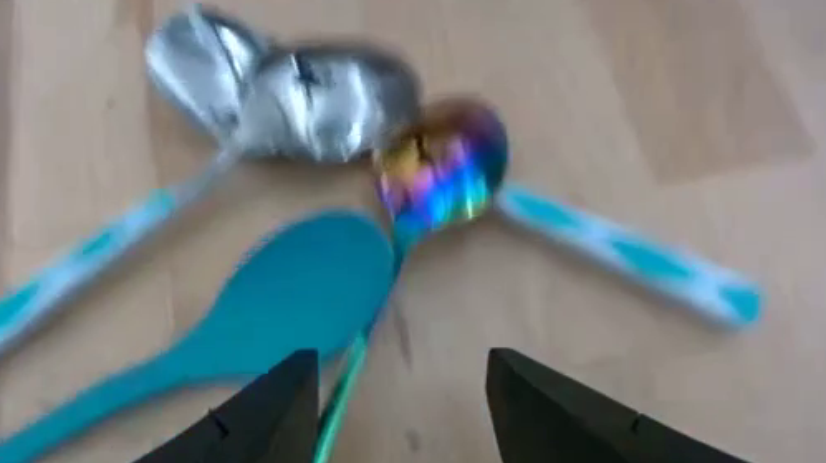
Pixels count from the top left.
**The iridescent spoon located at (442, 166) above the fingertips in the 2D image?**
Yes.

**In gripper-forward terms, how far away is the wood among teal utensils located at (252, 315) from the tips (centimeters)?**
I'd say 3.3 centimeters.

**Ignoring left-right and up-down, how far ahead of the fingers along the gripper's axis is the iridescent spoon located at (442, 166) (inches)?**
Looks like 1.7 inches.

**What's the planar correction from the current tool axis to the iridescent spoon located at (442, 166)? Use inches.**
Go 0.5 inches right and 1.3 inches up.

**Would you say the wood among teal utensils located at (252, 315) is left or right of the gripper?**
The wood among teal utensils located at (252, 315)? left.

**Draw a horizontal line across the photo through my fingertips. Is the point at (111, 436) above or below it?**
In the photo, the point at (111, 436) is below the fingertips.

